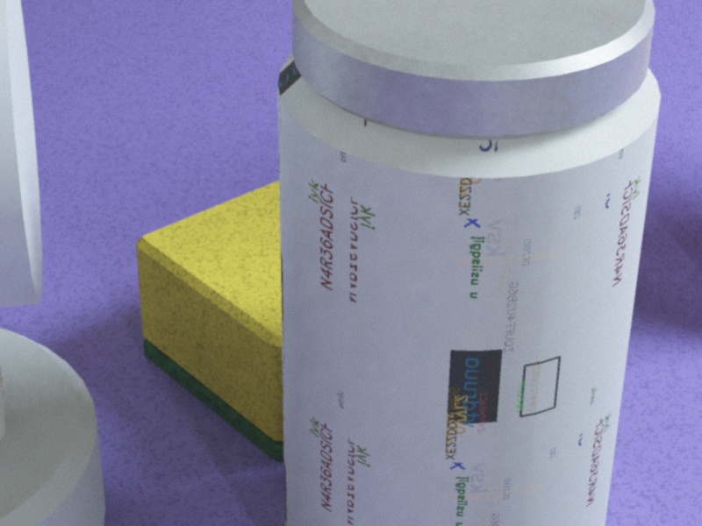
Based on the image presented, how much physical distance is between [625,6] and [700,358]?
17.7cm

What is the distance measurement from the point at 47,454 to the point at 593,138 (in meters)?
0.149

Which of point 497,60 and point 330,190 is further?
point 330,190

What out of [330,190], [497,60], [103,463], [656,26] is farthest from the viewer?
[656,26]

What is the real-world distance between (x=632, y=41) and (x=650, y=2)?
1.9 centimetres

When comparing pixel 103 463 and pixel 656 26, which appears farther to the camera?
pixel 656 26

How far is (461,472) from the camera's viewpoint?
0.326 meters

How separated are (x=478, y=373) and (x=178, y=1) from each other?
38.4 centimetres

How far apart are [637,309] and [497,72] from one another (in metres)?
0.210

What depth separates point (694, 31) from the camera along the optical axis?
641 mm

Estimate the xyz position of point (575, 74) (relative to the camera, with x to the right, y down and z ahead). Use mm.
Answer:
(40, -34, 285)

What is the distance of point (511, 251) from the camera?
29.7cm

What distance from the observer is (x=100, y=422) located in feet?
1.410

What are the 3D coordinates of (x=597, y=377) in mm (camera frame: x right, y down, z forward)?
(51, 24, 328)

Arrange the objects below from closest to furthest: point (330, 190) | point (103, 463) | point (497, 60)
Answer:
point (497, 60) < point (330, 190) < point (103, 463)

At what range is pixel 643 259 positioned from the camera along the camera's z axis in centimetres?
49.9

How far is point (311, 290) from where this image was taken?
1.054ft

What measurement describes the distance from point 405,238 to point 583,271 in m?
0.036

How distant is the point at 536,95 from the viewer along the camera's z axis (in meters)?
0.284

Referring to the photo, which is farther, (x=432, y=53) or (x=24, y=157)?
(x=24, y=157)

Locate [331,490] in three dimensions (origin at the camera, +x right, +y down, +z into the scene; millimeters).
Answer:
(-4, 49, 344)

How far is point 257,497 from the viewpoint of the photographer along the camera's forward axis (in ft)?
1.329

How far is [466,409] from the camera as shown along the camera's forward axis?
1.041ft
